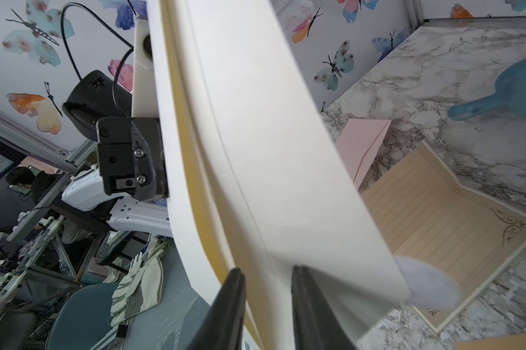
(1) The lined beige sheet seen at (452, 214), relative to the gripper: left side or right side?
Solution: right
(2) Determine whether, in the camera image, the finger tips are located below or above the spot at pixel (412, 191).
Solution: Below
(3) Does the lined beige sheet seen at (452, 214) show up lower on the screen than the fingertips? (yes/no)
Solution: No
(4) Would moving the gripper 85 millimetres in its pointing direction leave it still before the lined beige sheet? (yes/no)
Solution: Yes
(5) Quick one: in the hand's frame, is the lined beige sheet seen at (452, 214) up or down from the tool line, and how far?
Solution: 130 millimetres down
